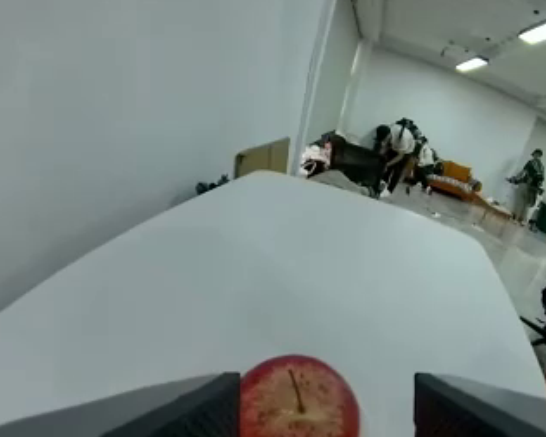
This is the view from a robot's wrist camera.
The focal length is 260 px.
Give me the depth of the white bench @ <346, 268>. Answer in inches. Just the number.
13.9
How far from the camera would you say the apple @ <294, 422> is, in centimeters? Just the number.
10.2
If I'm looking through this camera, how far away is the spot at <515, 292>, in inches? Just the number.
77.3
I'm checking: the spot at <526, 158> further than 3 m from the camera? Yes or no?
yes
